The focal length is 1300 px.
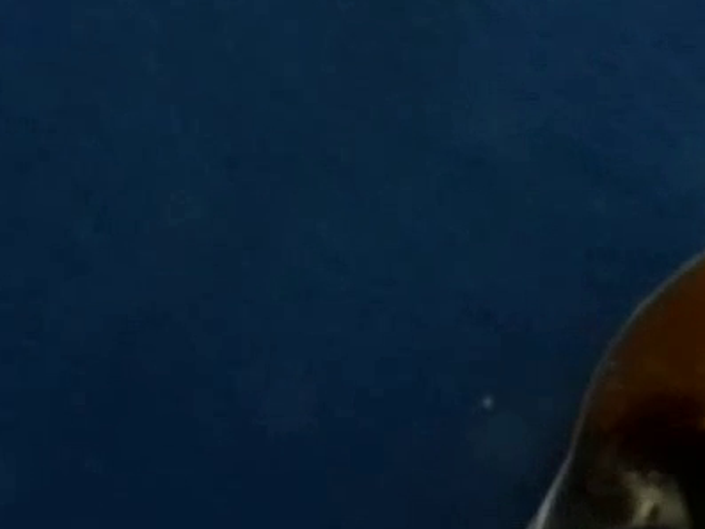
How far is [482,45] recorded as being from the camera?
0.626 ft

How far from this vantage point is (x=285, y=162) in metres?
0.196

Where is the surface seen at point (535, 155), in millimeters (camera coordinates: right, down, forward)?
(27, -16, 189)

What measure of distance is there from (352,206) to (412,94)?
0.019m

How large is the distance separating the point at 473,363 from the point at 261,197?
4.0cm

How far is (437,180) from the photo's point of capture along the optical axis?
7.54 inches

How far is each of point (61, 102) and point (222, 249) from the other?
0.108 ft

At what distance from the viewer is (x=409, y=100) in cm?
19.3

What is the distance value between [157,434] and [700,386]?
8.1 cm

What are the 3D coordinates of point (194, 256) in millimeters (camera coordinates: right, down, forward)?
(-23, -1, 199)

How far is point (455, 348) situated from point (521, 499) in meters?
0.024

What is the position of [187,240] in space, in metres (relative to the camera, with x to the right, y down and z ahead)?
(-0.024, -0.003, 0.199)

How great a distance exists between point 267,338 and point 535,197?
45 mm

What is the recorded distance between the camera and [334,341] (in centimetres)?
19.4

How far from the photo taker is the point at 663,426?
0.177m

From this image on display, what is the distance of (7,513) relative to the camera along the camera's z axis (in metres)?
0.203

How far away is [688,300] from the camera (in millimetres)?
182

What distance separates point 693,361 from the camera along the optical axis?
0.178 metres
